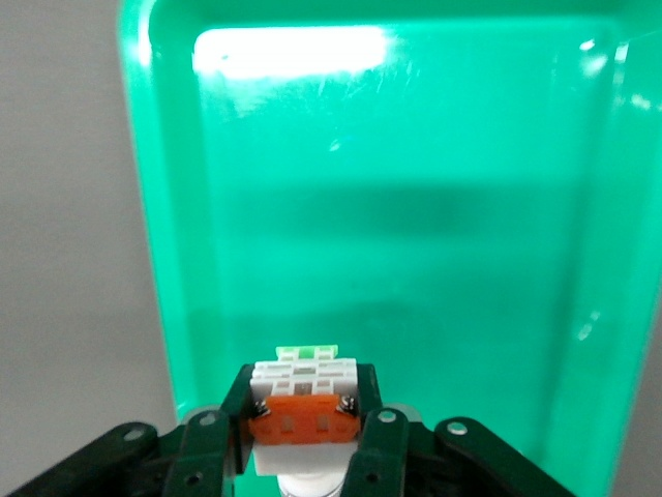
Tell me the distance between the camera and the spot at pixel (175, 53).
Answer: From the lens, the spot at pixel (175, 53) is about 0.200 m away.
From where this photo was taken, how far away is the white block button located at (303, 405)?
Answer: The z-distance from the camera to the white block button located at (303, 405) is 0.126 m.
I need to know: is the spot at pixel (606, 101) over 0.33 m from the camera? Yes or no?
Answer: no
